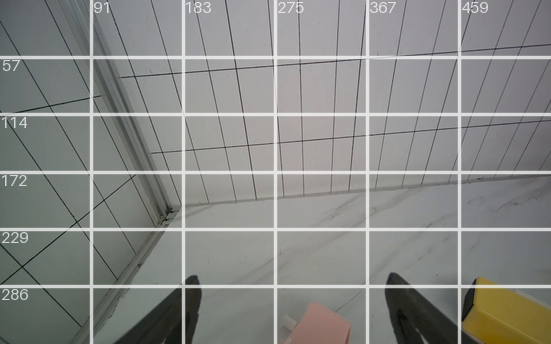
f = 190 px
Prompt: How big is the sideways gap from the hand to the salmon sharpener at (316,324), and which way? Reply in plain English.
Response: 3.3 centimeters to the right, approximately.

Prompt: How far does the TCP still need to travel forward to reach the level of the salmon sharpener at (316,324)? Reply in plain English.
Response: 5.5 centimeters more.

